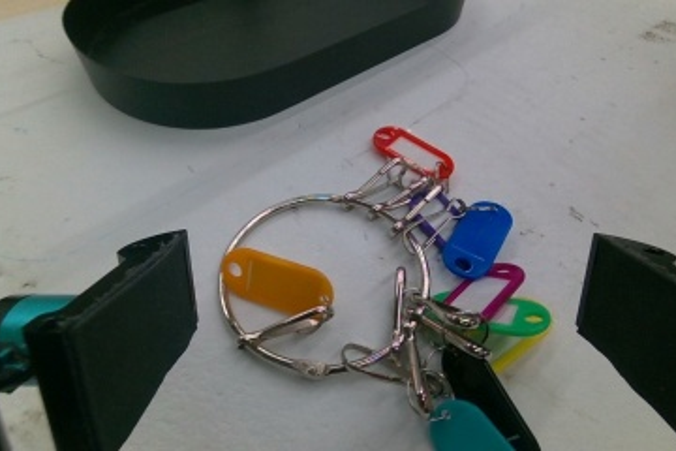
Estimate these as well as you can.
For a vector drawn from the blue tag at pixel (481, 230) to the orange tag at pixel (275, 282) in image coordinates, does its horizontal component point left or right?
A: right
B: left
B
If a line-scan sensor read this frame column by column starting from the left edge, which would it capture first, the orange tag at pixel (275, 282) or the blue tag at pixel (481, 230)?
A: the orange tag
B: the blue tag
A
